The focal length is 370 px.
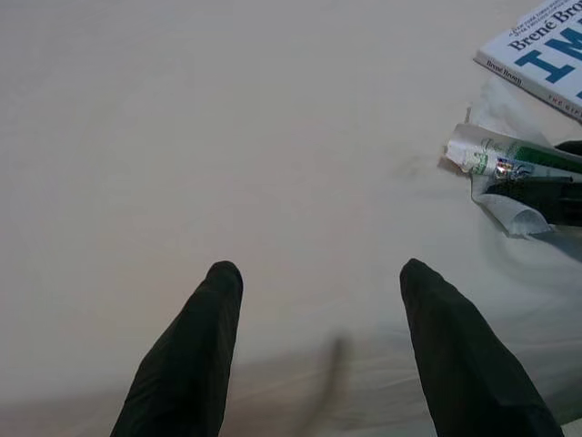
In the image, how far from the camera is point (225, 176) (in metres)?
0.244

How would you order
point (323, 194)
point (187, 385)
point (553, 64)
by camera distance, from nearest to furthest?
point (187, 385), point (323, 194), point (553, 64)

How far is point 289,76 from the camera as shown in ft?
1.019

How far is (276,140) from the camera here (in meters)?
0.262

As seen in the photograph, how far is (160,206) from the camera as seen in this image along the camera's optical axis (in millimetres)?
235

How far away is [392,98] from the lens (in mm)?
282

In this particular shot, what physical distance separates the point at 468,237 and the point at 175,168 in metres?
0.190

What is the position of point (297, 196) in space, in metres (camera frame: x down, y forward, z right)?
(-0.013, 0.231, 0.003)

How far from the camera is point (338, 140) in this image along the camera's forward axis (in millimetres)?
258

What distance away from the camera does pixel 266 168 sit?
9.68 inches

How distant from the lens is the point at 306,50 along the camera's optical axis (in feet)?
1.100

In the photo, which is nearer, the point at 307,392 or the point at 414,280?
the point at 414,280

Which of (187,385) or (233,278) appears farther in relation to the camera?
(233,278)

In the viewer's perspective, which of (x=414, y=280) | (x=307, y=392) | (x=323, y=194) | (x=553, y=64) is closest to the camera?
(x=414, y=280)

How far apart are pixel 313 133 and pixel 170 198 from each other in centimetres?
10.8

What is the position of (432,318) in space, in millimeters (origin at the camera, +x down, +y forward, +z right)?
(23, 82, 31)

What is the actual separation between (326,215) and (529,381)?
0.534 feet

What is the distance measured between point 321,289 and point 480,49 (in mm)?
254

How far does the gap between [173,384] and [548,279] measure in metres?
0.212

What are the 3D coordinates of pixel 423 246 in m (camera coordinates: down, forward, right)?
(0.017, 0.211, 0.074)

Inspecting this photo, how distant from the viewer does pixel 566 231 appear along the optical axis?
215mm

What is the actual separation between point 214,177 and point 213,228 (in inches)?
1.55

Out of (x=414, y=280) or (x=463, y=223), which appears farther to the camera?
(x=463, y=223)
